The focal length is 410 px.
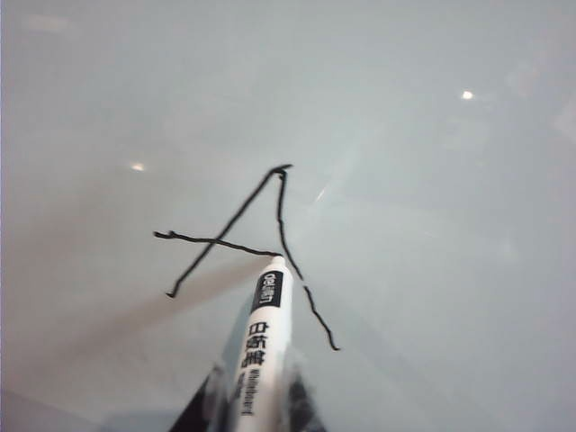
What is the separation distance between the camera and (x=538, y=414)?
202 mm
